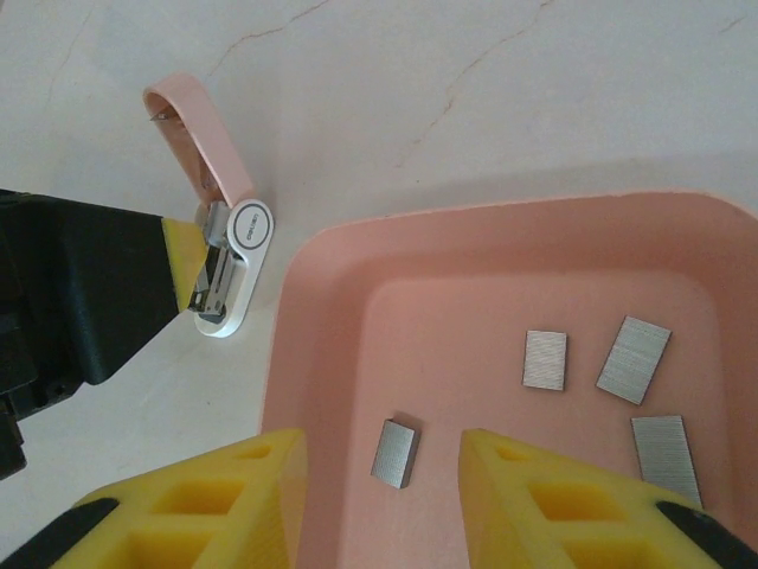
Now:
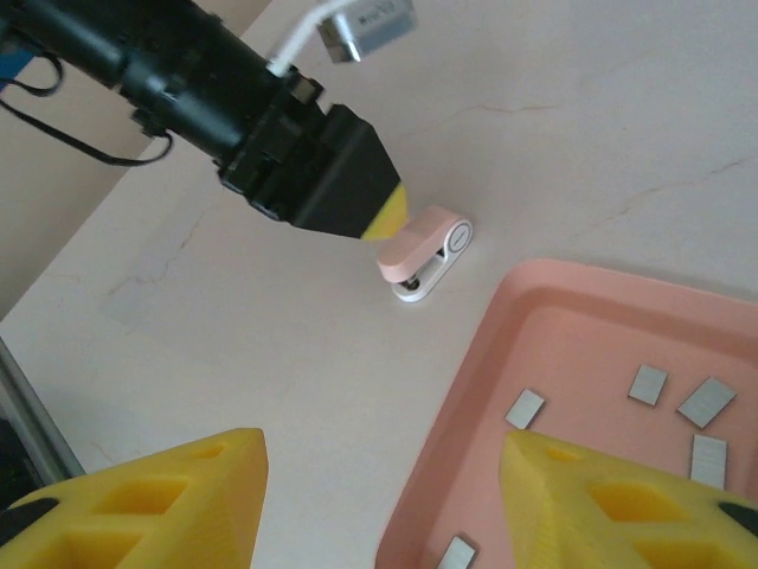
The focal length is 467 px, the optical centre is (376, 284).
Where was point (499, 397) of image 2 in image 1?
[360, 441]
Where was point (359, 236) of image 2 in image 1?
moved
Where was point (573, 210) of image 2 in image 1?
[386, 130]
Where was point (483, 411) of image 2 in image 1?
[345, 470]
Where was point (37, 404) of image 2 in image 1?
out of view
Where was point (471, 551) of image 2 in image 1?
out of view
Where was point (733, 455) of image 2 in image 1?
[696, 433]
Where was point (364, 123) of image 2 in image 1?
moved
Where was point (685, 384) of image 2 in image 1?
[597, 339]
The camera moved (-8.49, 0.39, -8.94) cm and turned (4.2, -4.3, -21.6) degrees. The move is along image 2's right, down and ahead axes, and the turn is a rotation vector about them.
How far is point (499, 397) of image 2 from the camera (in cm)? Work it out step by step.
Same point in image 1: (360, 441)
Lens distortion: small
Corrected for the turn = (360, 441) rotated by (-4.2, 4.3, 21.6) degrees = (330, 468)
Shift in x = 330 - 499 = -169 px
Pixels from centre = 330 - 376 = -46 px
Depth = (focal length * move right - pixels from centre * move ahead) / shift = (467 * (-8.49) - (-46) * (-8.94)) / (-169) = (-3964.83 - 411.24) / (-169) = -4376.07 / (-169) = 25.9 cm
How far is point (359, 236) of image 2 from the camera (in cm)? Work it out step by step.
Same point in image 1: it moved, so can't triangulate
Depth by eye: about 24.0 cm
